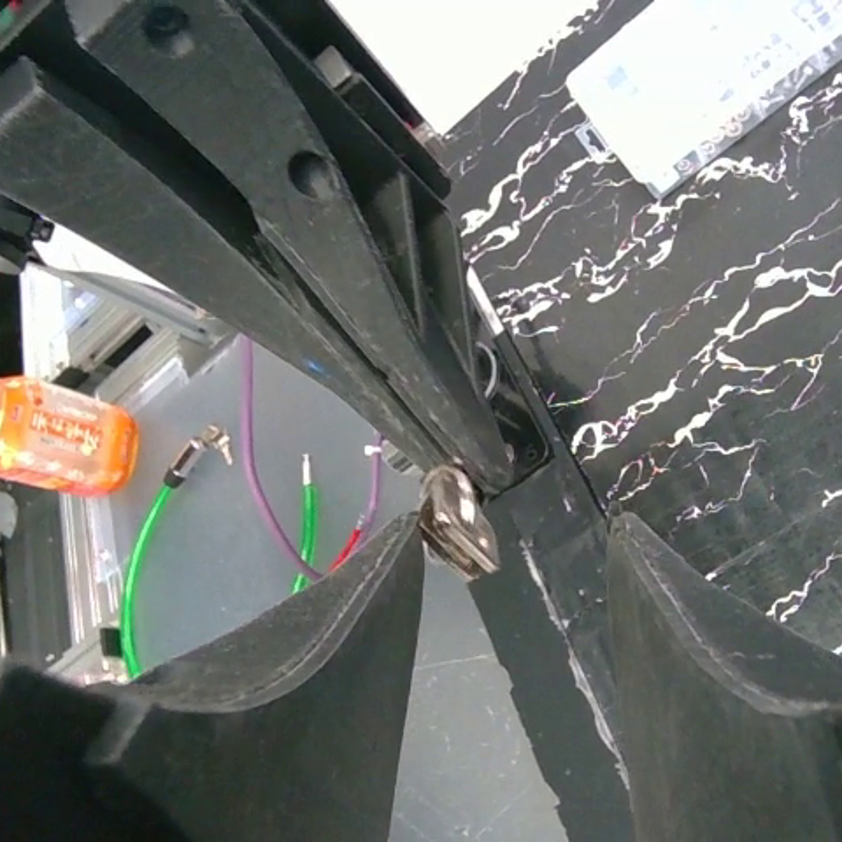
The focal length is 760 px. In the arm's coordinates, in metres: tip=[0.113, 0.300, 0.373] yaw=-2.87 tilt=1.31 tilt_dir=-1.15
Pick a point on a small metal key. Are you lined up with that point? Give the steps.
Small metal key: pixel (458, 523)
Where the gripper would land if lowered vertically: (830, 668)
Gap right in the picture ≈ -0.019 m
Gap up in the picture ≈ 0.006 m
Picture right, in the arm's axes = (cos(yaw), sin(yaw)) = (cos(-2.87), sin(-2.87)) = (-0.963, -0.268)
Picture up, in the arm's axes = (-sin(yaw), cos(yaw)) = (0.268, -0.963)
Move = gap right * picture right + gap up * picture up = -0.019 * (-0.963, -0.268) + 0.006 * (0.268, -0.963) = (0.020, -0.001) m
Target = tip + move = (0.113, 0.300) + (0.020, -0.001) = (0.133, 0.299) m
Distance to move = sqrt(0.020^2 + (-0.001)^2) = 0.02002 m
Lined up (within 0.02 m)? 0.02002 >= 0.02, so no
